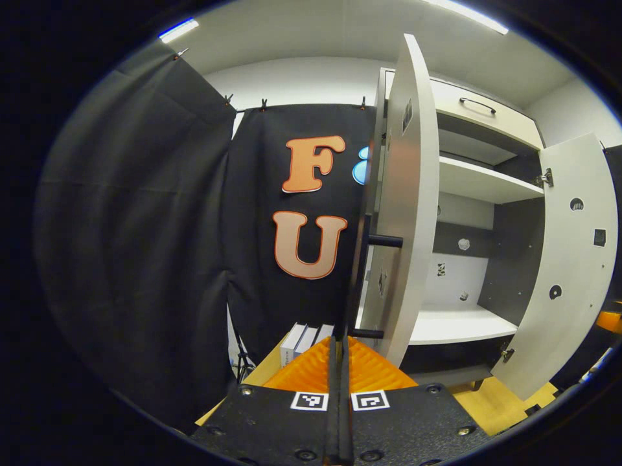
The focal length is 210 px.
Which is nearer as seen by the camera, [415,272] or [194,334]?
[415,272]

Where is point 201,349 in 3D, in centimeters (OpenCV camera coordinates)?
(-58.1, 64.9, 78.2)

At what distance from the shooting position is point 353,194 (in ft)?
2.585

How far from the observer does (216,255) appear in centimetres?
89.7

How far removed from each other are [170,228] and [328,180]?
2.236ft

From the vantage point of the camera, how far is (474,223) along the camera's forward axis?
0.521 meters

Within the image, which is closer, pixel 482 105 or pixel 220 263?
pixel 482 105

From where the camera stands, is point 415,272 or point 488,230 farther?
point 488,230

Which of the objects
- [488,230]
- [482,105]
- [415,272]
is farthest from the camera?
[488,230]

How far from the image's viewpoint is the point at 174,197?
70.3cm

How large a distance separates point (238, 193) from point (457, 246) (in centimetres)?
91.0

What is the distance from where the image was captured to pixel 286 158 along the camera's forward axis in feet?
2.762

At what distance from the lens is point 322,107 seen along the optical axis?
0.850 meters

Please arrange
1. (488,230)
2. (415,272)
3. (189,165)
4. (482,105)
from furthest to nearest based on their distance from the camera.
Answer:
(189,165) → (488,230) → (482,105) → (415,272)

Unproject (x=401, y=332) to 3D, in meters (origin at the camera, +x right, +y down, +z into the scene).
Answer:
(0.061, 0.079, 0.119)

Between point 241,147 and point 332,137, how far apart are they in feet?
1.469

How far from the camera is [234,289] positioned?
35.55 inches

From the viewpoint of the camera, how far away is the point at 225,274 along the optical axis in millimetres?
909

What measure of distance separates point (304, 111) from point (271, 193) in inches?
19.72

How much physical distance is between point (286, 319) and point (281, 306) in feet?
0.238

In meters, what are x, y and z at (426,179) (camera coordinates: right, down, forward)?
(0.073, -0.040, 0.114)

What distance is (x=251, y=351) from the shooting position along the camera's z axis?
2.918ft

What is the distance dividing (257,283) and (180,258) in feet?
1.207
